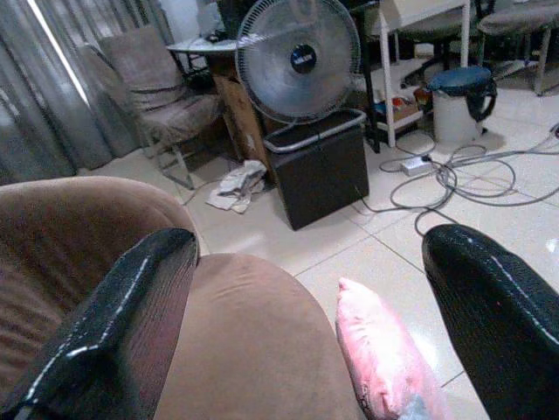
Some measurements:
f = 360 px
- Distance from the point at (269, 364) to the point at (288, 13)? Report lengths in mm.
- 1142 mm
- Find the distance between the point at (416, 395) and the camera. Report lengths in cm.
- 49 cm
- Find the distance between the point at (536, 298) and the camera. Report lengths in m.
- 0.06 m
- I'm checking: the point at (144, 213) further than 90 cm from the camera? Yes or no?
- no
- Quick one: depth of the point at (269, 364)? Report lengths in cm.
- 52 cm
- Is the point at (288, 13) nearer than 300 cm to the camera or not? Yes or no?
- yes
